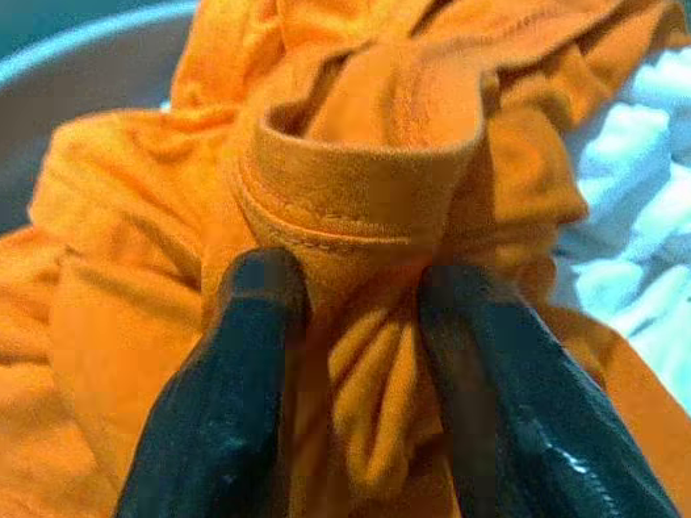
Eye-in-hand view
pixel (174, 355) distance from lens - 133 mm
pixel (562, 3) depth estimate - 190 mm
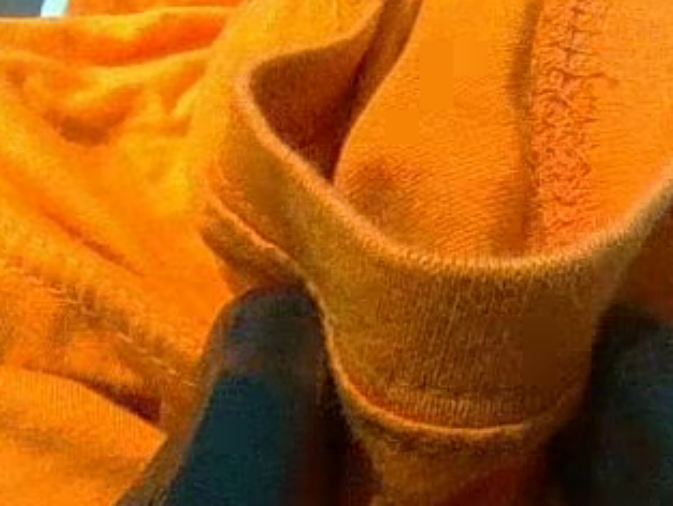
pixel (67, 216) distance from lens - 114 mm
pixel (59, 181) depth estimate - 117 mm
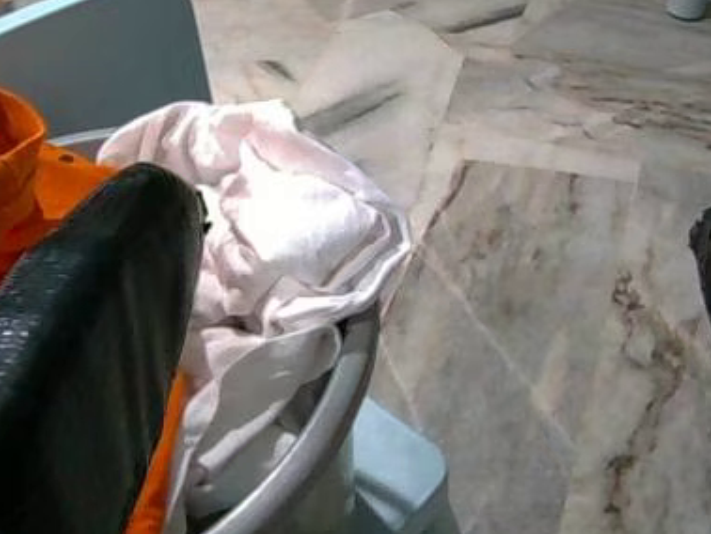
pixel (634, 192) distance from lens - 1165 mm
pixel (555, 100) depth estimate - 1324 mm
